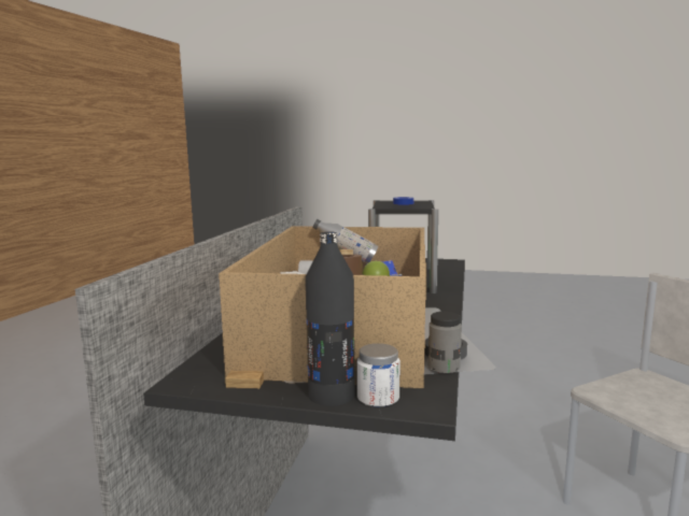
* **3D dist the bottle at column 329, row 326 to the block at column 244, row 380:** 9.1 in
* **camera depth of the bottle at column 329, row 326:** 36.4 in
* **camera proximity the spot at pixel column 86, row 483 vs the block at column 244, row 380:** the block at column 244, row 380
* **the spot at pixel column 438, row 297 → the jar at column 445, row 342 length:** 22.4 in
* **the jar at column 445, row 342 z distance from camera:** 41.8 in
* **the spot at pixel column 417, row 370 → the spot at pixel column 338, row 303 length:** 8.9 in
* **camera-to-spot at pixel column 637, row 485 distance:** 82.8 in
* **the spot at pixel column 369, row 327 distance to camera:** 39.8 in
